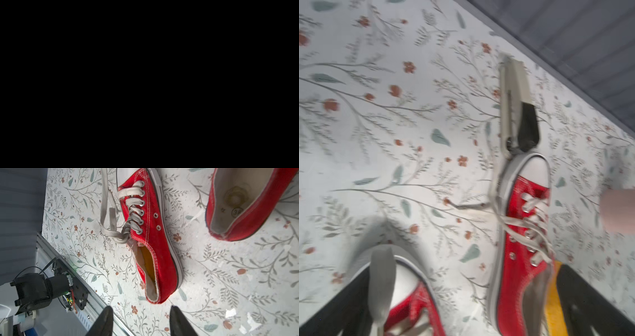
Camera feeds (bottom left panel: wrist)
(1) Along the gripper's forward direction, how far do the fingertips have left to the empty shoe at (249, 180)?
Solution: Looking down the gripper's axis, the fingertips are behind the empty shoe at (249, 180) by 4.8 inches.
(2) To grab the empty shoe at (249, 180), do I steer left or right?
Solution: In the photo, the empty shoe at (249, 180) is found to the right of the gripper.
